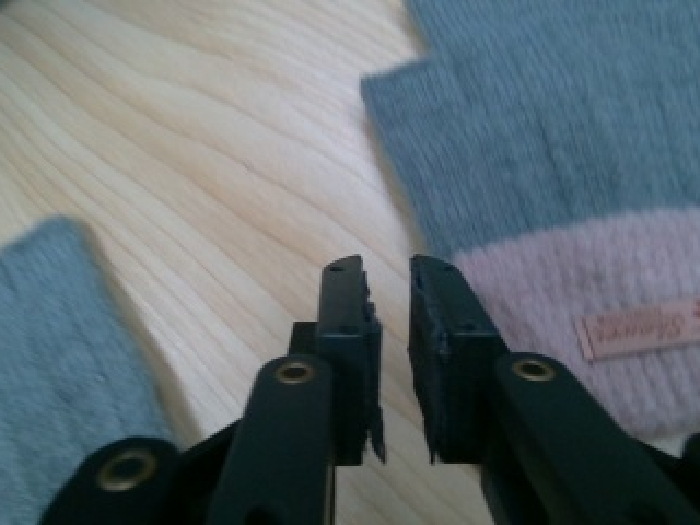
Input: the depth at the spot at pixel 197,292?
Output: Approx. 13.9 cm.
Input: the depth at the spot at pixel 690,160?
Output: Approx. 13.1 cm.
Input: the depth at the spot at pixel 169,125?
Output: Approx. 15.9 cm.
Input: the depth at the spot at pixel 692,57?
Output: Approx. 14.1 cm.
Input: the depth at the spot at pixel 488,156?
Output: Approx. 13.1 cm.
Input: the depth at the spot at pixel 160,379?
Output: Approx. 13.3 cm.
